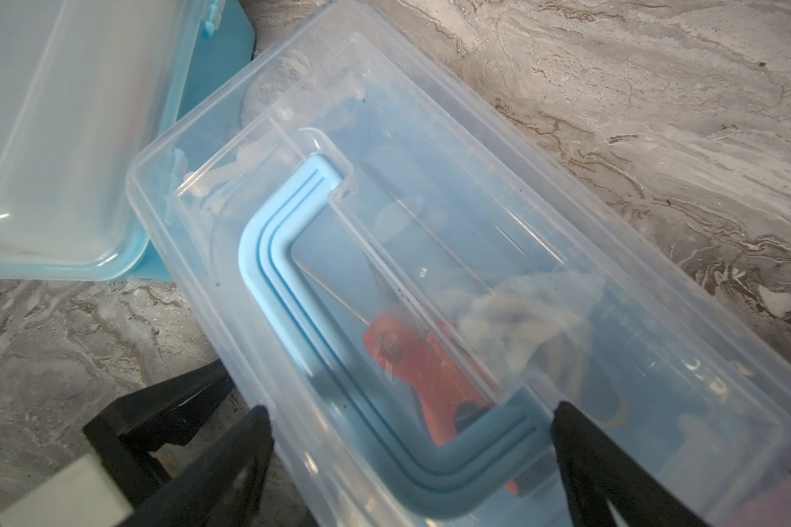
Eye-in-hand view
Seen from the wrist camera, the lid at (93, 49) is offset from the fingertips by 19 cm to the left.
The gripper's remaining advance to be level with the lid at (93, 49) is 14 cm.
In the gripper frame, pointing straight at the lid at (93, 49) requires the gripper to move up.
